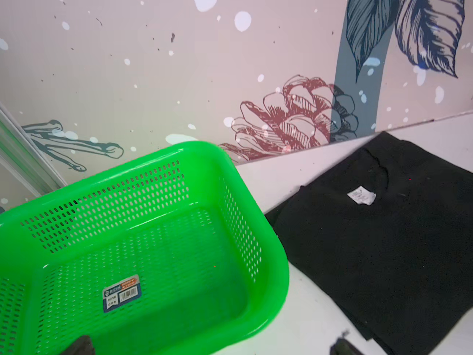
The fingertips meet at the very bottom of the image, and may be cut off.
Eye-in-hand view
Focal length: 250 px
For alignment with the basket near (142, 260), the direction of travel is left.
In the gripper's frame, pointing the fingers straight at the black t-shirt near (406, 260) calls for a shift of 23.5 cm to the right and 10.0 cm down.
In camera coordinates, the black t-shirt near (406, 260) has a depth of 30.0 cm.
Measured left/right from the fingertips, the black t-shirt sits 23.5 cm to the right.
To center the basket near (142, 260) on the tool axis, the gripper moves 11.2 cm to the left and 14.6 cm down.
